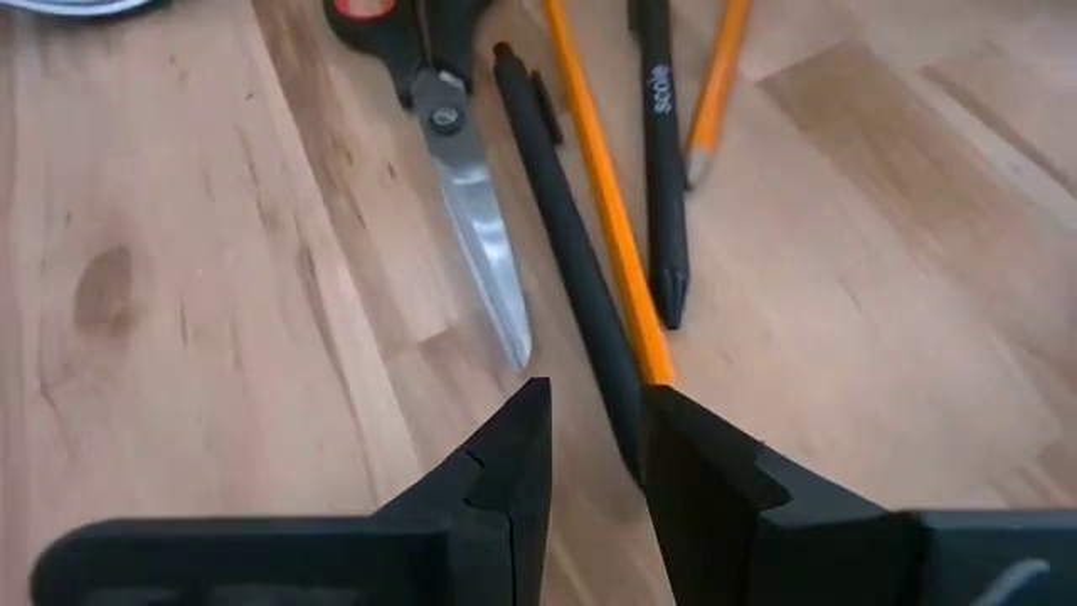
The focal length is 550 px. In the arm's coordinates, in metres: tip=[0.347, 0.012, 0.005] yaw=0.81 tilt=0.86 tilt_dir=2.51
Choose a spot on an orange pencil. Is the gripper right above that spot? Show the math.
Orange pencil: at (704, 133)
Spot straight below the gripper: (608, 422)
Offset right in the image ≈ 0.032 m
Offset up in the image ≈ 0.081 m
Image right, in the arm's axes = (cos(yaw), sin(yaw)) = (cos(0.81), sin(0.81)) = (0.689, 0.724)
Image up, in the arm's axes = (-sin(yaw), cos(yaw)) = (-0.724, 0.689)
Move = offset right × image right + offset up × image up = 0.032 × (0.689, 0.724) + 0.081 × (-0.724, 0.689) = (-0.037, 0.079) m
Goal = tip + move = (0.347, 0.012) + (-0.037, 0.079) = (0.310, 0.091) m
Distance to move = √((-0.037)² + 0.079²) = 0.087 m
Lined up (within 0.02 m)? 0.087 ≥ 0.02, so no
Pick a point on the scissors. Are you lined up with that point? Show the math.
Scissors: at (431, 68)
Spot straight below the gripper: (608, 422)
Offset right in the image ≈ -0.049 m
Offset up in the image ≈ 0.111 m
Image right, in the arm's axes = (cos(yaw), sin(yaw)) = (cos(0.81), sin(0.81)) = (0.689, 0.724)
Image up, in the arm's axes = (-sin(yaw), cos(yaw)) = (-0.724, 0.689)
Move = offset right × image right + offset up × image up = -0.049 × (0.689, 0.724) + 0.111 × (-0.724, 0.689) = (-0.114, 0.041) m
Goal = tip + move = (0.347, 0.012) + (-0.114, 0.041) = (0.233, 0.053) m
Distance to move = √((-0.114)² + 0.041²) = 0.121 m
Lined up (within 0.02 m)? 0.121 ≥ 0.02, so no
